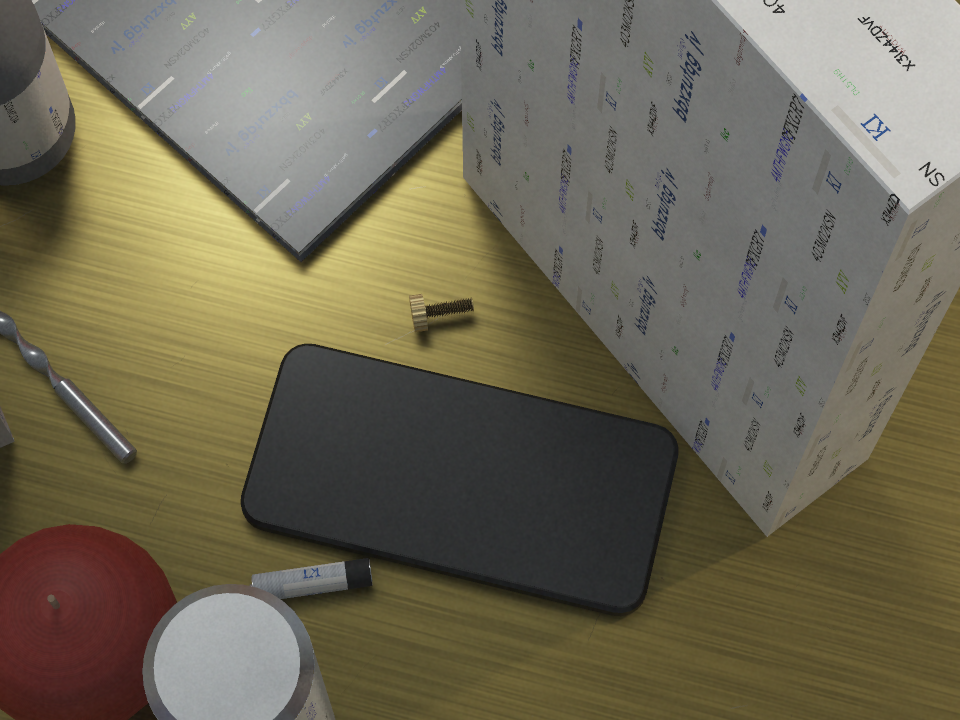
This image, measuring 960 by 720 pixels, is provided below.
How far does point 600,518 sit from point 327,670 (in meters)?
0.116

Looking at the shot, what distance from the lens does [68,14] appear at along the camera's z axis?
896mm

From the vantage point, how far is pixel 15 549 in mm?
769

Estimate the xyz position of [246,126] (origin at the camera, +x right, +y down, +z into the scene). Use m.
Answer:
(-0.093, -0.093, 0.878)

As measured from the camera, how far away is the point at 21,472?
0.838 meters

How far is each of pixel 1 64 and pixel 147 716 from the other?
0.245 m

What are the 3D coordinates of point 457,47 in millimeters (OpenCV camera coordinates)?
(-9, -126, 891)

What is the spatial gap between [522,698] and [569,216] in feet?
0.582

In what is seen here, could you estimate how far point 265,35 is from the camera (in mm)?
893

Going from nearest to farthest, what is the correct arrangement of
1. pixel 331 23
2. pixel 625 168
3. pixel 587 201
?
pixel 625 168
pixel 587 201
pixel 331 23

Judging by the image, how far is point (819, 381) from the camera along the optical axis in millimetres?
679

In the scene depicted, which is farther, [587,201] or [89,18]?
[89,18]

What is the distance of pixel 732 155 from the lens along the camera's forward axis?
2.058 ft

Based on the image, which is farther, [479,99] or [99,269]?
[99,269]

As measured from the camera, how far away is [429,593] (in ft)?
2.696

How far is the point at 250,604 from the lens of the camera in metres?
0.683

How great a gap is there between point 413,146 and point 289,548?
17.2 centimetres
